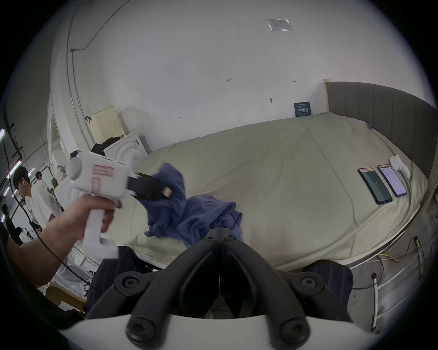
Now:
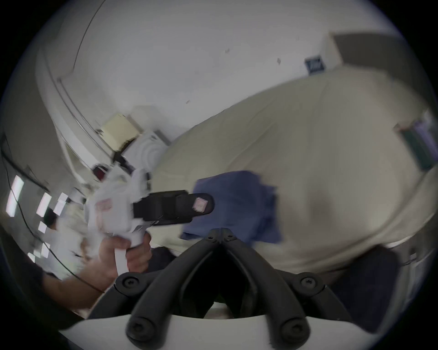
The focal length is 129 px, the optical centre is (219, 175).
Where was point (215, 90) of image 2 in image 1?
[206, 114]
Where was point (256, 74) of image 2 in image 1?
[247, 109]
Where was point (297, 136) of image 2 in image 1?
[268, 172]
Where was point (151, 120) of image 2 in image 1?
[139, 124]
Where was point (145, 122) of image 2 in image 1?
[133, 125]
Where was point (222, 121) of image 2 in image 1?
[206, 145]
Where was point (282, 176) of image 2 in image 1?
[248, 202]
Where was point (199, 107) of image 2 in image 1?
[187, 126]
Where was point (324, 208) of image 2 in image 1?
[279, 230]
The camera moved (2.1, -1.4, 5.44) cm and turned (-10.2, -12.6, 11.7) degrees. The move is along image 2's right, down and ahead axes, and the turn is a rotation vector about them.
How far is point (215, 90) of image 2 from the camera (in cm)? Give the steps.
In image 1: (206, 114)
Lens distortion: too large to triangulate
Depth by eye ≈ 108.1 cm
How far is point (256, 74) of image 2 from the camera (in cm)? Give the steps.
In image 1: (247, 109)
Lens distortion: too large to triangulate
Depth by eye ≈ 87.8 cm
